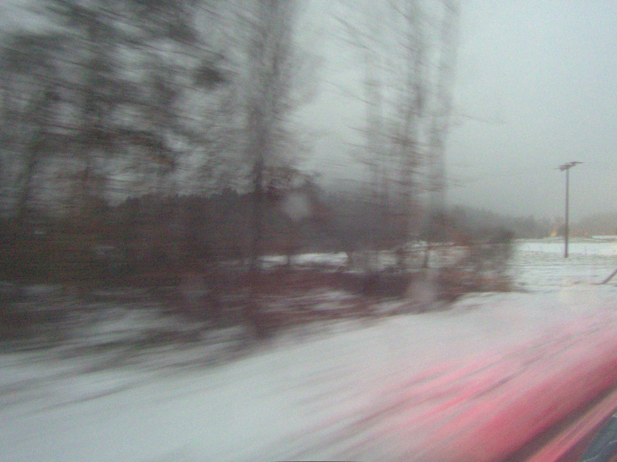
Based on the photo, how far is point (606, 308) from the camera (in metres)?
8.46

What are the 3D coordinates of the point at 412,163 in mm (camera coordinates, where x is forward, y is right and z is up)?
(11864, 3252, 2031)

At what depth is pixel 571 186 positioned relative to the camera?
49856 mm

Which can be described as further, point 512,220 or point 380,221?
point 512,220

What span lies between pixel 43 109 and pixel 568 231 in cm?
5848

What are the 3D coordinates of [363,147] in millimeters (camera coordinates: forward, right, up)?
(15025, 2189, 3168)

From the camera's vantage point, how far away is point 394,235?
480 inches

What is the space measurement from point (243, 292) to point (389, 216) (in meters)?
5.33

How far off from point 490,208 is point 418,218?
3784 mm

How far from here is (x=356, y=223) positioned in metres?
14.3

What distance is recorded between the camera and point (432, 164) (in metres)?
9.96

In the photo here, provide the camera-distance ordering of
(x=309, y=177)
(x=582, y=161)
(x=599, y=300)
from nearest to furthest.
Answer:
(x=599, y=300)
(x=309, y=177)
(x=582, y=161)

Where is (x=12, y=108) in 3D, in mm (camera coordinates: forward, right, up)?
(5877, -4452, 1786)

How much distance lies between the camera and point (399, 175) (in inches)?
478

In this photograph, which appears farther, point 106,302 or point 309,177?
point 309,177

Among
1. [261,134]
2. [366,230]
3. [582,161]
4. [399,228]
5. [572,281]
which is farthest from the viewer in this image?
[582,161]

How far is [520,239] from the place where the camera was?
47.8ft

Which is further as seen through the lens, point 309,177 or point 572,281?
point 309,177

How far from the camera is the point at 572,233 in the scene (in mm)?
49664

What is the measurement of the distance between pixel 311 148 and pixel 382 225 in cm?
826

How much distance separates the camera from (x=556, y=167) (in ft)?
171

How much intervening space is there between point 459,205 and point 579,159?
5107 centimetres

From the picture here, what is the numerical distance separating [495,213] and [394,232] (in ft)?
14.4
